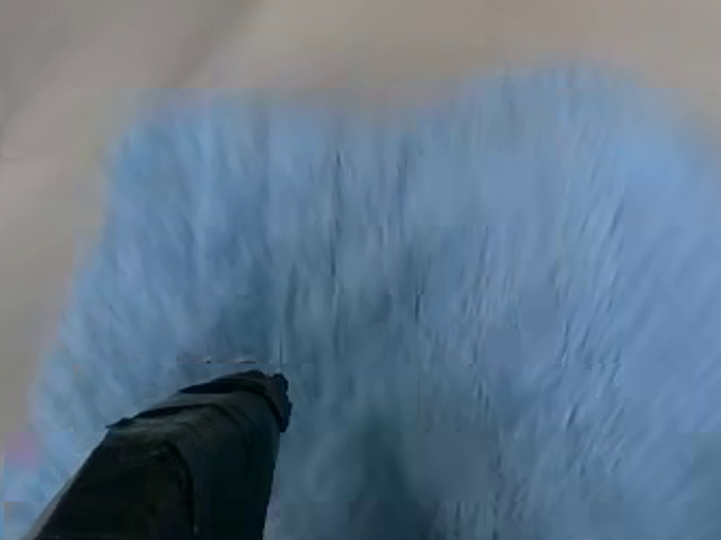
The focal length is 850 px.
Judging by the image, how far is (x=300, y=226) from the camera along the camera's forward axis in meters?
0.128

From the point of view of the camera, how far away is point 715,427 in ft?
0.330

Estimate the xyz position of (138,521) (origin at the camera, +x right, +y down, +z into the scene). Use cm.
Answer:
(-1.7, 1.9, 6.7)

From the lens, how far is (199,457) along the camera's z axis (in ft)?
0.257

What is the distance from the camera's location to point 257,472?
0.090m

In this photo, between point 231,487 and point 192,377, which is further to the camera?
point 192,377

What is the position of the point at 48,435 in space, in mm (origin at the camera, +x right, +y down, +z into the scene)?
(-41, 22, 117)

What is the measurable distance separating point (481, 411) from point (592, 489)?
0.055ft

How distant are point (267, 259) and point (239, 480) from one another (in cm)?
4.7

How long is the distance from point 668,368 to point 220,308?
0.191 feet

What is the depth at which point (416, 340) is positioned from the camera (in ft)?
0.356

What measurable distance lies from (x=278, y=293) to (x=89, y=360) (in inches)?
0.99

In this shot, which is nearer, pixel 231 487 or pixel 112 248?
pixel 231 487

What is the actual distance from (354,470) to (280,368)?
0.017 metres

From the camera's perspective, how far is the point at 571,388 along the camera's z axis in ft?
0.351

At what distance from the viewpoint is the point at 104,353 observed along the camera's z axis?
112 mm

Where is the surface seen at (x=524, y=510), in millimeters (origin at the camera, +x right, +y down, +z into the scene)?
(20, 29, 101)

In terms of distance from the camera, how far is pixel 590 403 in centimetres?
10.5

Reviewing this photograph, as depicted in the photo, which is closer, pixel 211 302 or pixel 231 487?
pixel 231 487

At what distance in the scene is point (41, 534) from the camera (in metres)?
0.066

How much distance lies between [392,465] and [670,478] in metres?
0.034
